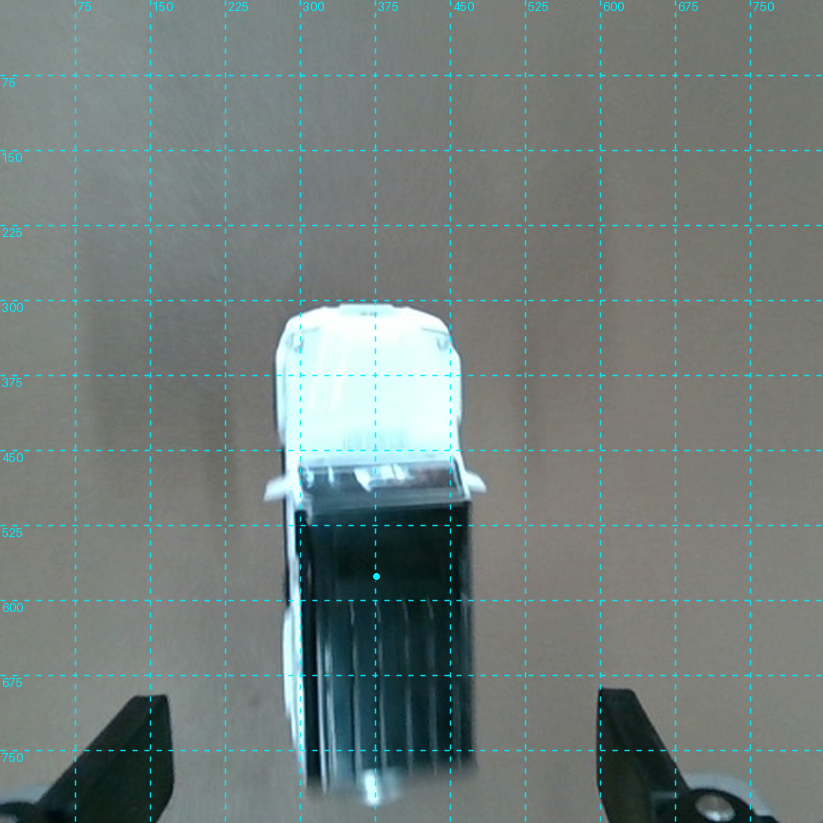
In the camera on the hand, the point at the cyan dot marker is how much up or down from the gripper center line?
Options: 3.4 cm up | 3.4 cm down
3.4 cm up
